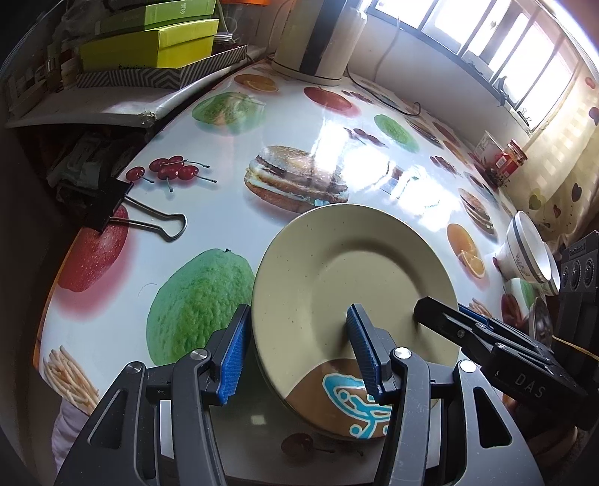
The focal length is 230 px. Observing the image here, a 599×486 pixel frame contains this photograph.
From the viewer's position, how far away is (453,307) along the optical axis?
0.449 ft

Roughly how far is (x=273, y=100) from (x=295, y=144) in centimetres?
10.6

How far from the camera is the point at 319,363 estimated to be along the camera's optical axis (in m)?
0.11

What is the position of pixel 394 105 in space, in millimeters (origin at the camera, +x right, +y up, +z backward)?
(222, 335, -418)

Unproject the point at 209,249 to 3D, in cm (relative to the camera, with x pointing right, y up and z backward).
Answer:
(-5.9, 0.1, -14.7)

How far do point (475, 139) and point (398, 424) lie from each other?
85.8 centimetres

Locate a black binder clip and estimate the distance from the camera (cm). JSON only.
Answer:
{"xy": [123, 209], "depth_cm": 14.0}

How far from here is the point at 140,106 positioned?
20.3 centimetres

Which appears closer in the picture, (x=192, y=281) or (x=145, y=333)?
(x=145, y=333)

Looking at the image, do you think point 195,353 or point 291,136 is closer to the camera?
point 195,353

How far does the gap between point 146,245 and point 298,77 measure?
0.38m

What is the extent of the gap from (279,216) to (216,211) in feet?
0.16

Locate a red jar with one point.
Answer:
(505, 160)

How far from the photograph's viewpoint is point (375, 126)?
305 mm

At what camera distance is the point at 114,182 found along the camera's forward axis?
145 mm

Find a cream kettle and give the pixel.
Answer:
(318, 37)

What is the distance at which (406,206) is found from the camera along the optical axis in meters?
0.23

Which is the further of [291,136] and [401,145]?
[401,145]

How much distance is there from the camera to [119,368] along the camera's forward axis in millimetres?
93

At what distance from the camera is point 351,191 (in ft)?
0.69
